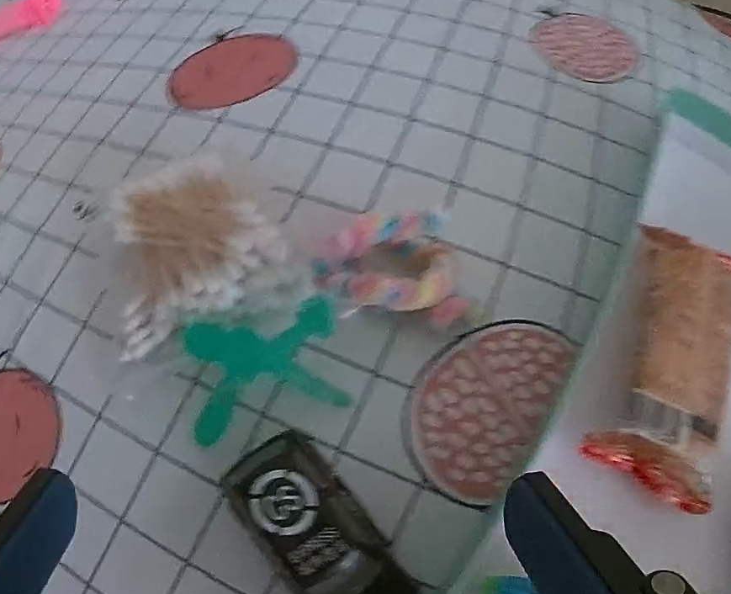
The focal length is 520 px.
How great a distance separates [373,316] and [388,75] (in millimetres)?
146

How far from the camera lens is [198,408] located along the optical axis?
18.5 centimetres

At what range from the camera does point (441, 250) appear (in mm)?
202

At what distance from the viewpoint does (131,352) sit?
0.600 feet

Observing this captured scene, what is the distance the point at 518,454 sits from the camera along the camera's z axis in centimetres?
16.9

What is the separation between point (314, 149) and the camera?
242 millimetres

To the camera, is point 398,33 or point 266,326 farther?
point 398,33

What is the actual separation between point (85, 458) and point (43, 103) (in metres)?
0.23

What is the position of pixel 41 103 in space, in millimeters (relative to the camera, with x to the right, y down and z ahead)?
(-201, -128, 266)

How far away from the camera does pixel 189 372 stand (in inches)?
7.52

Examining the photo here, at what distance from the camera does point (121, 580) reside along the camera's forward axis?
154mm

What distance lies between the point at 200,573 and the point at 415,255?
143 mm

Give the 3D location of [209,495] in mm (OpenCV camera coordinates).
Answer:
(-55, 72, 171)

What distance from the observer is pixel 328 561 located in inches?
5.25

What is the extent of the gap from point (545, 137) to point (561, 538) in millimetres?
208

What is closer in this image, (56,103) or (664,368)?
(664,368)

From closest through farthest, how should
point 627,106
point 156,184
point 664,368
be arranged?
point 664,368, point 156,184, point 627,106

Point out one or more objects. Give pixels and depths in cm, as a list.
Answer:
- twisted pastel candy [395, 267]: 19.8 cm
- swabs [193, 234]: 18.2 cm
- snack bar [685, 335]: 15.3 cm
- black toy car [320, 541]: 13.5 cm
